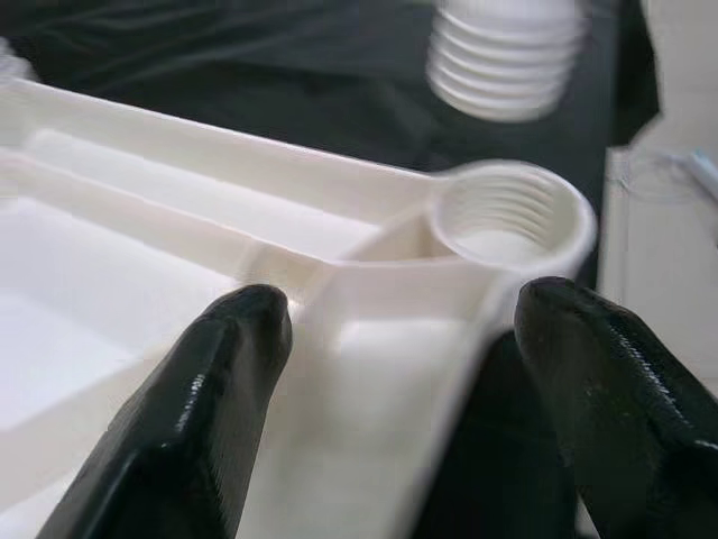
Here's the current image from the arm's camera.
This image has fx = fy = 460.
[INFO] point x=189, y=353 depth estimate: 3 inches
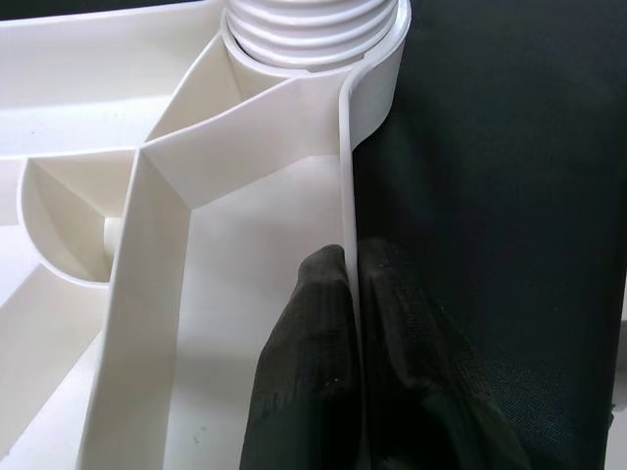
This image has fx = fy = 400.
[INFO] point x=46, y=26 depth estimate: 6 inches
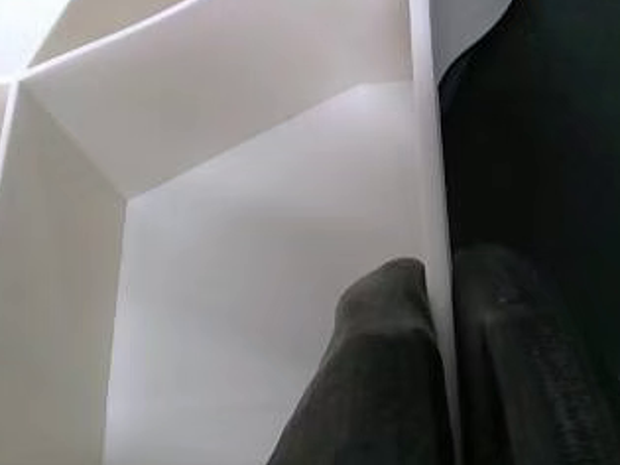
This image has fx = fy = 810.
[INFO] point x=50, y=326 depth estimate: 5 inches
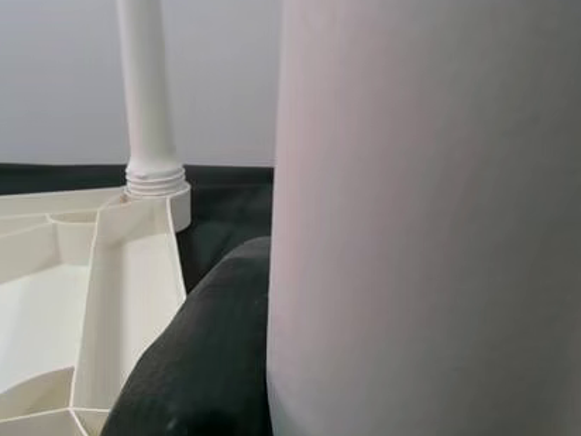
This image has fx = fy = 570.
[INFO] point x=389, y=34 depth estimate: 2 inches
